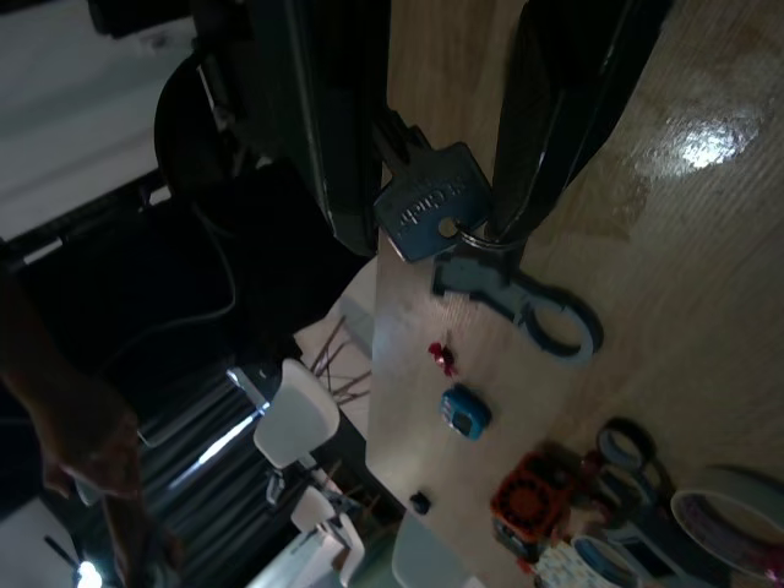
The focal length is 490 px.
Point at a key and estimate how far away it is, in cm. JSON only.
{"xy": [428, 211], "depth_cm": 10.2}
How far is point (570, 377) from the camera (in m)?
0.40
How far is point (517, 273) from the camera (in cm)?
37.3
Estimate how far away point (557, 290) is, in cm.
35.4
